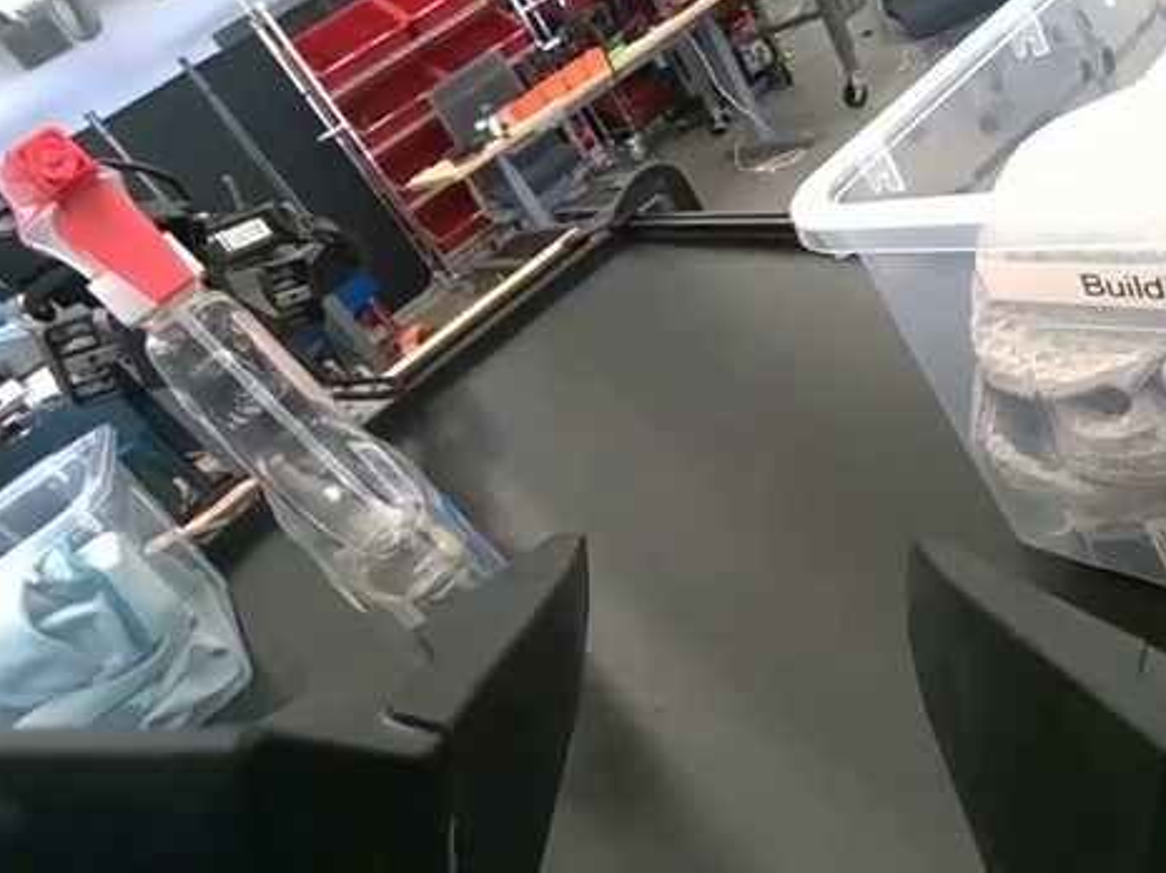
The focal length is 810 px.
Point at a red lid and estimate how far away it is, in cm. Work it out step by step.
Position in the image: (48, 179)
Endpoints: (67, 251), (125, 188)
Size in the image = √((125 − 67)² + (251 − 188)²) = 86 px
Real size ≈ 2.6 cm
Distance = focal length × real size / size in the image = 810 × 2.6 / 86 = 24.5 cm
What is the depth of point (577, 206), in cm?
253.3
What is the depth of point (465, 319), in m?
0.834
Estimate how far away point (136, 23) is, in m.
3.754
